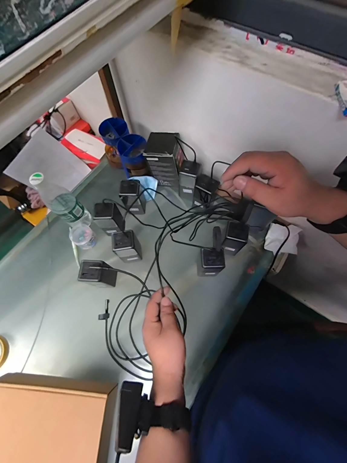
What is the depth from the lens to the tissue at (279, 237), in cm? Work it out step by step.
Edge pixels: (265, 239), (298, 239)
True size across the line of sight ≈ 9.7 cm
Size in the image = 298 - 265 = 33 px
Focal length ≈ 210 px
Depth = focal length · true size / size in the image = 210 · 9.7 / 33 = 61.7 cm
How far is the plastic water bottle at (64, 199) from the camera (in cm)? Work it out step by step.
Edge pixels: (34, 172), (88, 225)
True size across the line of sight ≈ 19.9 cm
Size in the image = √((88 - 34)² + (225 - 172)²) = 76 px
Depth = focal length · true size / size in the image = 210 · 19.9 / 76 = 55.0 cm
